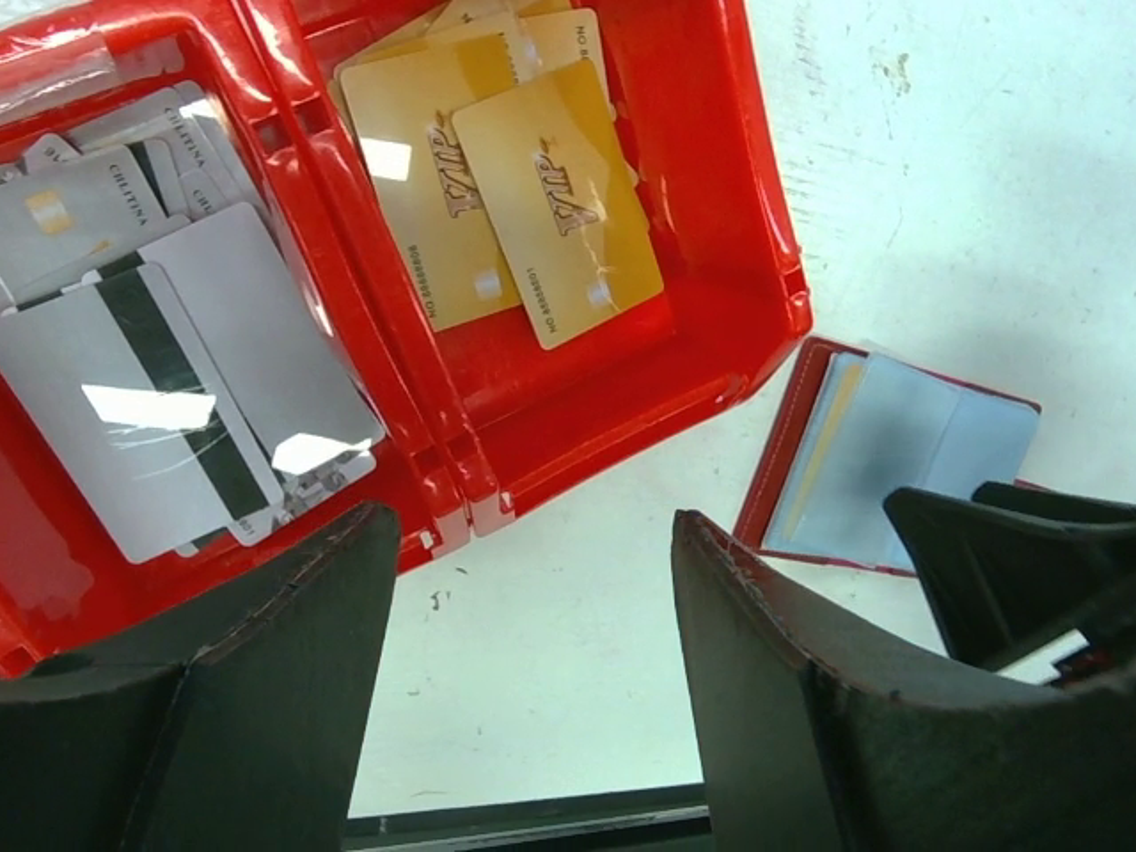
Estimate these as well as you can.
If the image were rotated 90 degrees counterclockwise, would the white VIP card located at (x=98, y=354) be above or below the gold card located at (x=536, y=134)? below
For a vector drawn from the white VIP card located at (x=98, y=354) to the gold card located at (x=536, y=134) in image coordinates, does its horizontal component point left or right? right
